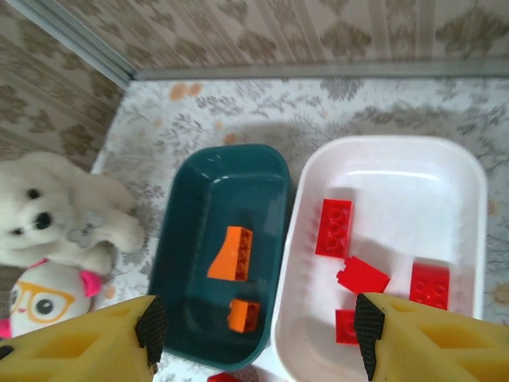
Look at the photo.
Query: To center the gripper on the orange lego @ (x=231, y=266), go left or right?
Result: Left
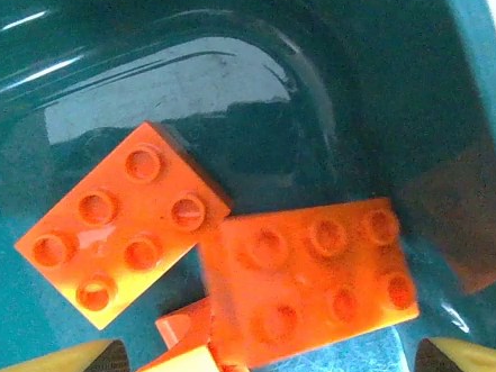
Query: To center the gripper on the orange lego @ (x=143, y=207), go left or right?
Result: Left
